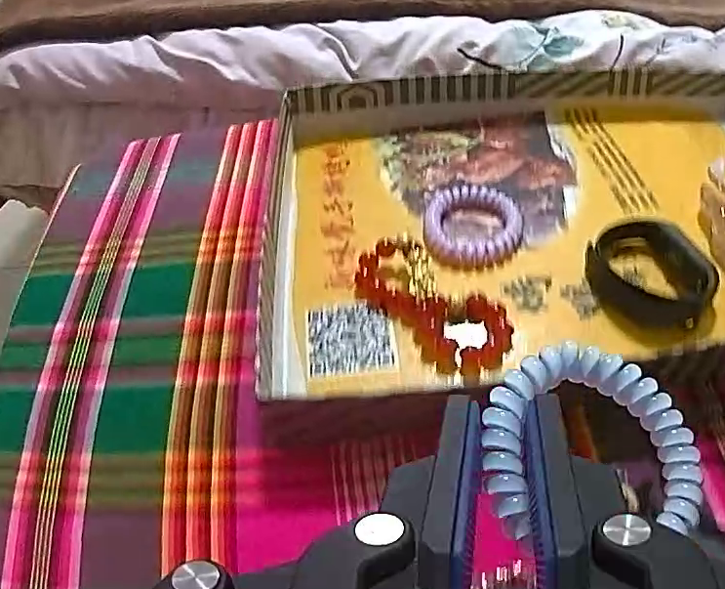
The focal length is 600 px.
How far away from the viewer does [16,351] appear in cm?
28.0

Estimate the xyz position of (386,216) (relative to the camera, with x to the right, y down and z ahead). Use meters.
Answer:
(0.013, -0.041, 0.319)

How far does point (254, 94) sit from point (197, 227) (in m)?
0.347

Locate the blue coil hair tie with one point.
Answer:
[592,433]

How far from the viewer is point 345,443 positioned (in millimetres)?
232

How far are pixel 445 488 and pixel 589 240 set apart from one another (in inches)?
9.24

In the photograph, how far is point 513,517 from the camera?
0.375ft

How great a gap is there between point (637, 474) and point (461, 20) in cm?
56.6

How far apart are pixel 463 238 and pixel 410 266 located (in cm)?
4.1

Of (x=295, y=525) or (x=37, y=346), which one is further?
(x=37, y=346)

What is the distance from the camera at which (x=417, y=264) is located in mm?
274

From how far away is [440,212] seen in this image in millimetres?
308

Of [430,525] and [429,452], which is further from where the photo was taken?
[429,452]

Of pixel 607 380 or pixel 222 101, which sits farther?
pixel 222 101

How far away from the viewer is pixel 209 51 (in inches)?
24.43

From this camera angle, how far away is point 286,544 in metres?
0.206

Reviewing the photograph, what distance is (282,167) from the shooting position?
332 mm

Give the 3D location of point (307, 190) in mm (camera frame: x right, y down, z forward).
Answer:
(-33, -59, 345)
